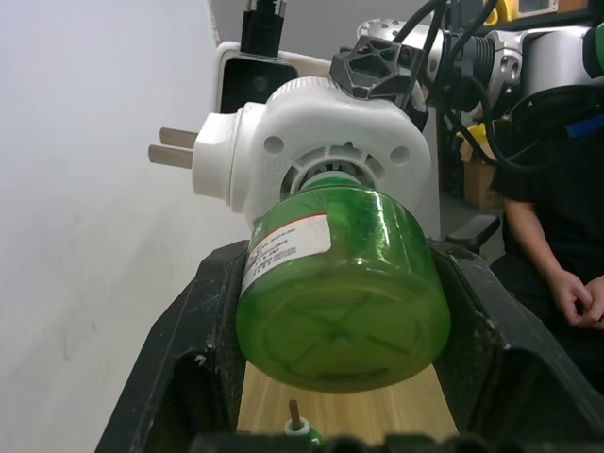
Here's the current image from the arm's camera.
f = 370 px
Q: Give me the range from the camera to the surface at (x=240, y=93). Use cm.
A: About 20.6 centimetres.
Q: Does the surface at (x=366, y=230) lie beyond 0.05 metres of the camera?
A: Yes.
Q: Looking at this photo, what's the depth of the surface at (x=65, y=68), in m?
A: About 0.283 metres.
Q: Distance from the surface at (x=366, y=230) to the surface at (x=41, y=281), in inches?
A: About 9.3 inches.
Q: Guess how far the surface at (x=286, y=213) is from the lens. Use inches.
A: About 3.0 inches.
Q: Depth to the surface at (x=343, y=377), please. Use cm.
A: About 7.5 centimetres.
